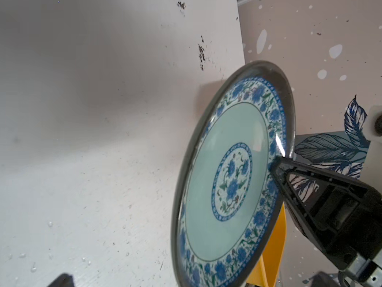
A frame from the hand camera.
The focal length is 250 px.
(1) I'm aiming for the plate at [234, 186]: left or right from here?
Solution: Right
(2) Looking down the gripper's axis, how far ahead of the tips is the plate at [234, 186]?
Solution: Roughly 8.6 centimeters
